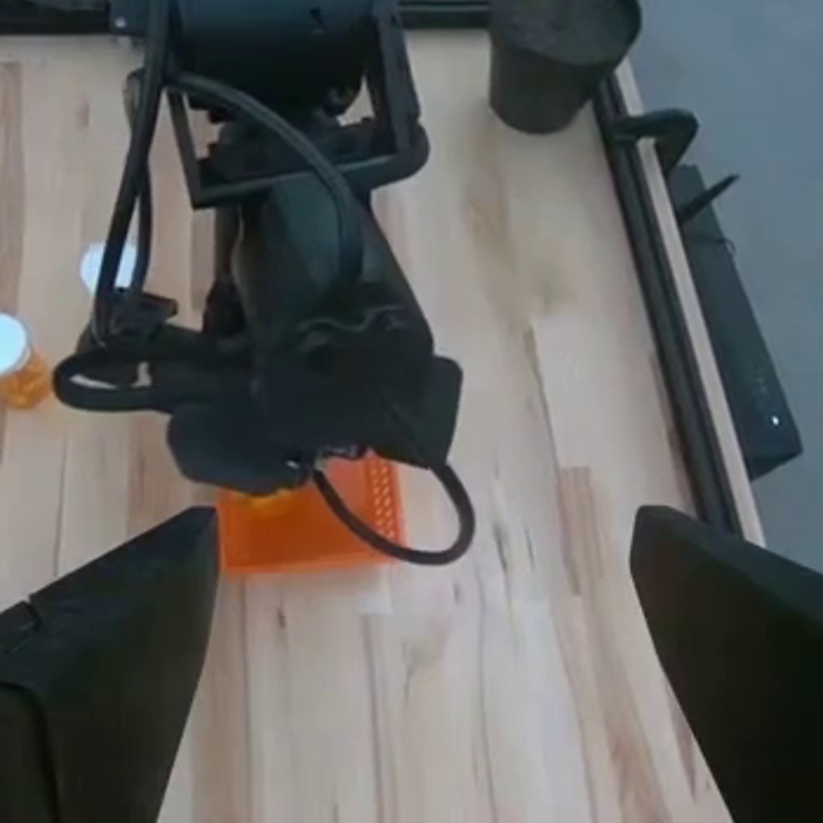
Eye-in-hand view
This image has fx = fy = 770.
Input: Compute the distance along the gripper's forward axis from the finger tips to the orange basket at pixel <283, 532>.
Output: ~361 millimeters.
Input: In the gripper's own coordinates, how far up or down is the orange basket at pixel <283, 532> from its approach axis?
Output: 210 millimeters down.
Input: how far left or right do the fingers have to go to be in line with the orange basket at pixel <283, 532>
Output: 60 millimeters to the left.
